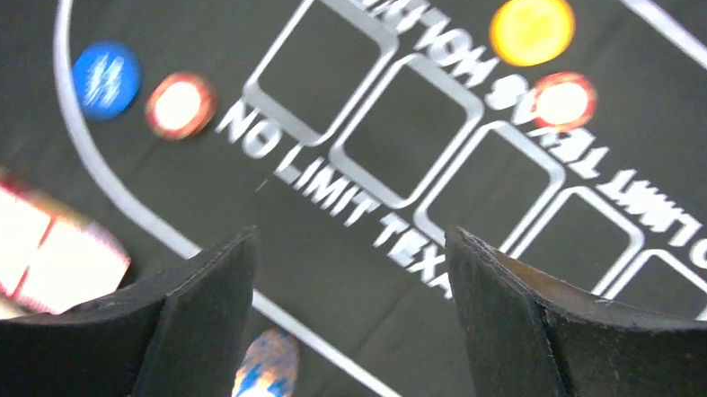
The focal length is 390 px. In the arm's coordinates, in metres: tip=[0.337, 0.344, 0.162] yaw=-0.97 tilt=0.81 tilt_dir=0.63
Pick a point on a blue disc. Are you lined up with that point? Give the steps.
Blue disc: pixel (107, 66)
Going straight down, the gripper lands at: (355, 220)
Error right in the image ≈ -0.183 m
Error up in the image ≈ 0.113 m
Image right, in the arm's axes = (cos(yaw), sin(yaw)) = (cos(-0.97), sin(-0.97)) = (0.565, -0.825)
Image up, in the arm's axes = (-sin(yaw), cos(yaw)) = (0.825, 0.565)
Move = error right × image right + error up × image up = -0.183 × (0.565, -0.825) + 0.113 × (0.825, 0.565) = (-0.010, 0.215) m
Target = tip + move = (0.337, 0.344) + (-0.010, 0.215) = (0.327, 0.559) m
Distance to move = √((-0.010)² + 0.215²) = 0.215 m
Lined up (within 0.02 m)? 0.215 ≥ 0.02, so no
